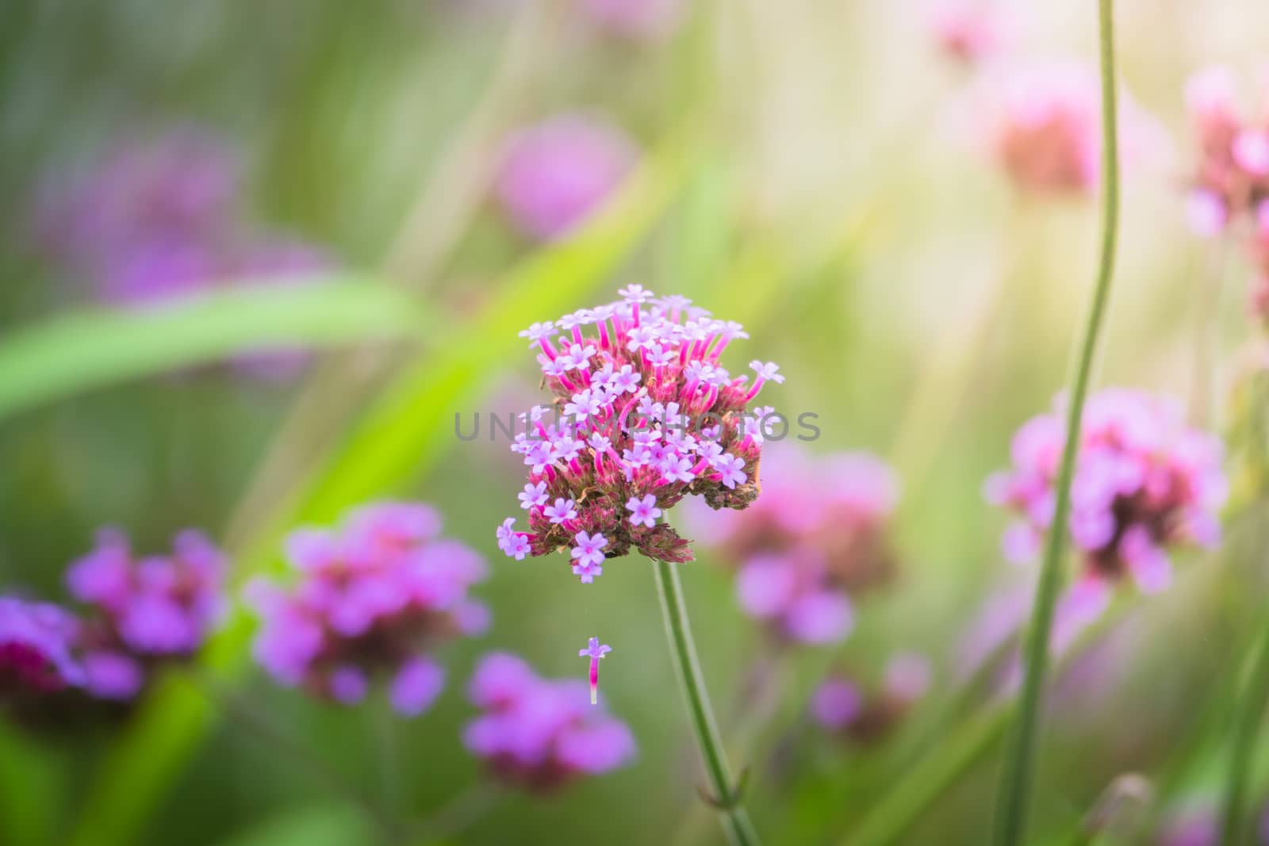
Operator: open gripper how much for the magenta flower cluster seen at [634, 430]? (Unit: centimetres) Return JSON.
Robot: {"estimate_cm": 4.5}
